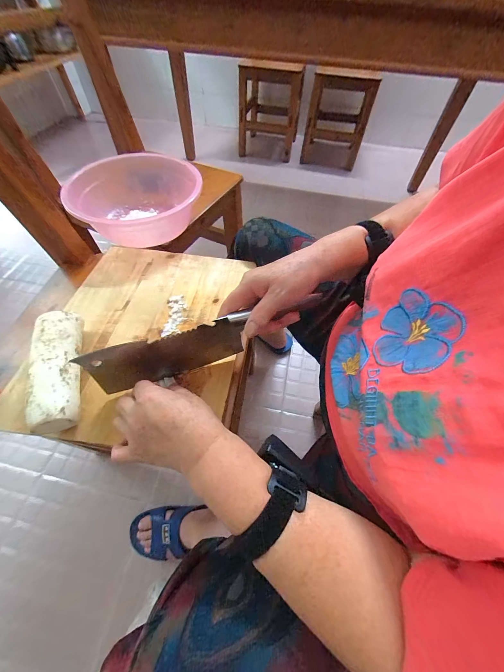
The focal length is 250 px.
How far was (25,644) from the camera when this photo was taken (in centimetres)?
48.6

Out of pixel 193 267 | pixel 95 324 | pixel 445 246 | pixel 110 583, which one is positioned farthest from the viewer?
pixel 110 583

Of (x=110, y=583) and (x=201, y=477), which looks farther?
(x=110, y=583)

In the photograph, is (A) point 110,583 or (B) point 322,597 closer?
(B) point 322,597

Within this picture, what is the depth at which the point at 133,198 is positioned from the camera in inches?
23.92

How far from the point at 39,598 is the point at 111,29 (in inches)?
62.46

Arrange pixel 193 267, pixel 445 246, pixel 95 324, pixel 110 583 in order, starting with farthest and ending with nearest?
1. pixel 110 583
2. pixel 193 267
3. pixel 95 324
4. pixel 445 246

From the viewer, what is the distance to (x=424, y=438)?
171 mm

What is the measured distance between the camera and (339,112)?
1641mm

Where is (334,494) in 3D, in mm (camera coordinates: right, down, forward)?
(90, 175, 276)

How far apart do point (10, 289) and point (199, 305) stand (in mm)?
1084

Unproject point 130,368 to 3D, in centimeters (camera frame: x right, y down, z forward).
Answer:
(-15.1, 4.1, 31.1)

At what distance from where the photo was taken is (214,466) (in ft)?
0.734

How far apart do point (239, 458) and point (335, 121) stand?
7.205 ft

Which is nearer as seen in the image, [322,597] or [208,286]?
[322,597]

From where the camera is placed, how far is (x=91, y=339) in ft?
1.245

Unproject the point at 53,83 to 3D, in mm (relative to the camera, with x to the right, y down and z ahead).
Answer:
(-1370, -1743, 1729)

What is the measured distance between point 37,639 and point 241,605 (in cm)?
61.0

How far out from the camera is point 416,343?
8.31 inches

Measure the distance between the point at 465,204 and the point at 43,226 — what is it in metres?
0.591

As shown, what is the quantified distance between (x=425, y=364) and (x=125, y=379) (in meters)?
0.330

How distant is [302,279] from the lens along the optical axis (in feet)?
0.912

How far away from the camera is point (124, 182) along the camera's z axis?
1.915 ft
